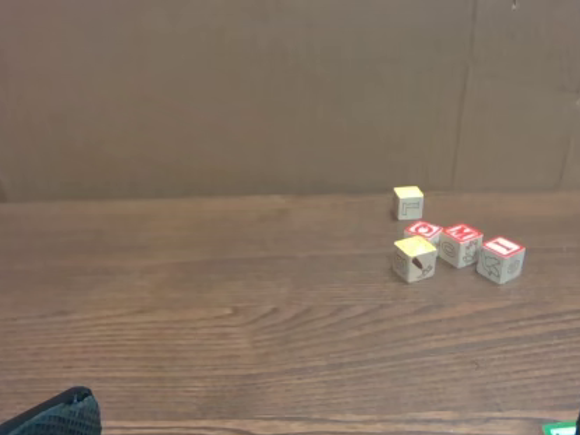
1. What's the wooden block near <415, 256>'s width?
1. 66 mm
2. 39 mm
2. 39 mm
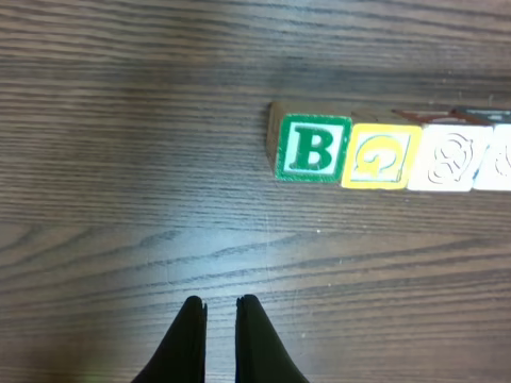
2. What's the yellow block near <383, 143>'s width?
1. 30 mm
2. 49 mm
1. 30 mm
